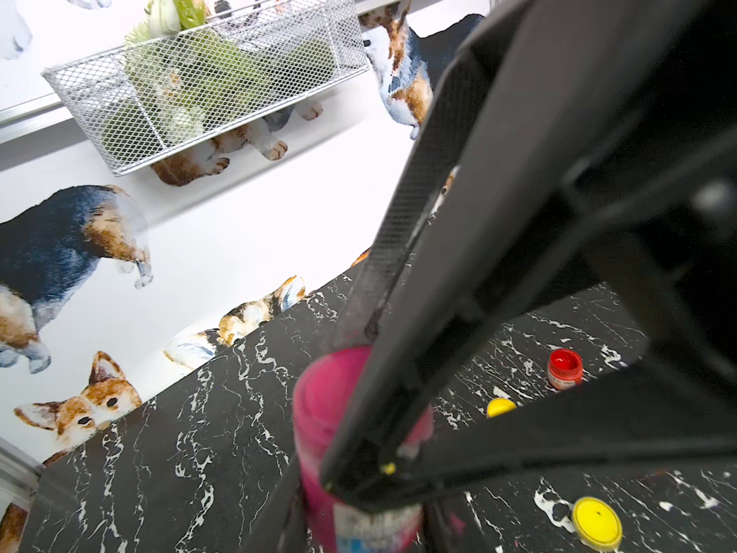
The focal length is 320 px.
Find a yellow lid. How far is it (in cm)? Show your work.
Location: (597, 521)
Opposite edges: (577, 532), (617, 515)
Span in the image = sqrt((617 - 577)^2 + (532 - 515)^2) = 43 px
Physical span ≈ 3.5 cm
Depth = focal length * physical span / span in the image = 320 * 3.5 / 43 = 26.0 cm
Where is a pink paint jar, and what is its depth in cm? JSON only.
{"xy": [360, 537], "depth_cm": 7.5}
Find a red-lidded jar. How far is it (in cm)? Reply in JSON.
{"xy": [565, 363], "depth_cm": 35.9}
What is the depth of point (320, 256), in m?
0.703
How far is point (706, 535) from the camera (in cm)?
24.5
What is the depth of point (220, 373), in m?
0.559
